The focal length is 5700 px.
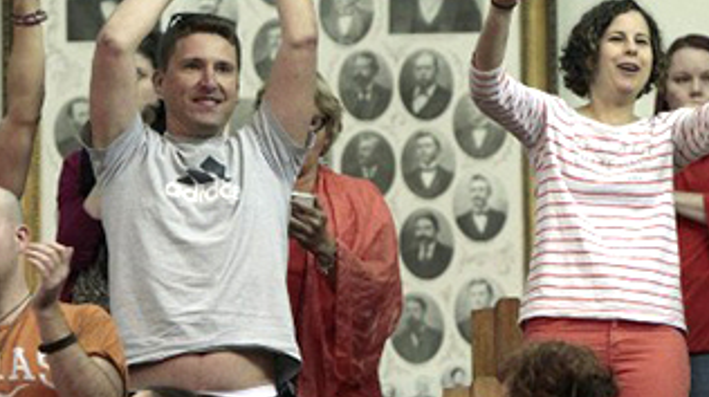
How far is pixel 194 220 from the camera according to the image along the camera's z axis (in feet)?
42.2

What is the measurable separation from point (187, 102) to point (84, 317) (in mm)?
945

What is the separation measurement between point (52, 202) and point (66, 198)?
578 cm

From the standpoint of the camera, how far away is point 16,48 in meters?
14.2

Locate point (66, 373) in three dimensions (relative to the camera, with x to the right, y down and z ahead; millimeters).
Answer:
(-602, 365, 11896)

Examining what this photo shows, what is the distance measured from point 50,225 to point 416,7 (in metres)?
1.51

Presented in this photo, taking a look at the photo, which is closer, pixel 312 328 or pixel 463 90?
pixel 312 328

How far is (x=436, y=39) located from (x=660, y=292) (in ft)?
22.1

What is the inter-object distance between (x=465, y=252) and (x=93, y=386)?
809 cm

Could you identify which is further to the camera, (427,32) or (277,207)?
(427,32)

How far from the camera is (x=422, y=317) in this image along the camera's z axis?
1993 centimetres

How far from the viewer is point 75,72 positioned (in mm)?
20199

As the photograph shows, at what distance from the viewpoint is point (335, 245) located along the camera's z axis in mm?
14039

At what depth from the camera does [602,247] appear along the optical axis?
1358cm

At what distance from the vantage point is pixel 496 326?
1696cm

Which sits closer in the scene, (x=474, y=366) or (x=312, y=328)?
(x=312, y=328)

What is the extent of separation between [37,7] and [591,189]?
1.49 metres

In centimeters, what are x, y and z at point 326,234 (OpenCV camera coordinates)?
(-7, 9, 1392)

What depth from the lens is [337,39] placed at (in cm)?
2023

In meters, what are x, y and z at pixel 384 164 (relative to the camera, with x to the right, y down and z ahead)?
(0.11, -0.12, 20.07)

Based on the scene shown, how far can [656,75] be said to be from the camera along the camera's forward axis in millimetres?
14591
